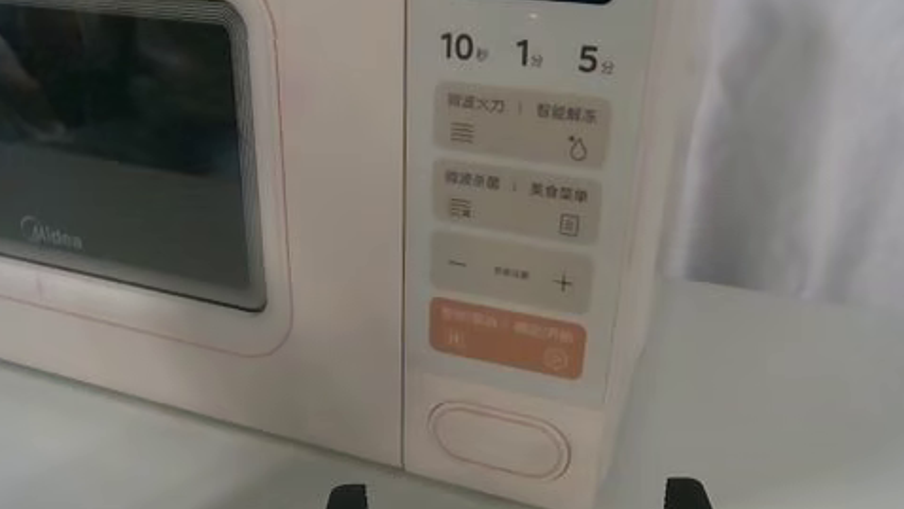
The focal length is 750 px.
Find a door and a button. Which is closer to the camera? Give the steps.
Door: at (322, 84), depth ~ 25.8 cm
Button: at (502, 436), depth ~ 28.9 cm
Compare the depths: 25.8 < 28.9
Closer: door
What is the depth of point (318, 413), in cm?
31.7
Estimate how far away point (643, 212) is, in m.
0.255
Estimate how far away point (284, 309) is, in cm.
30.2
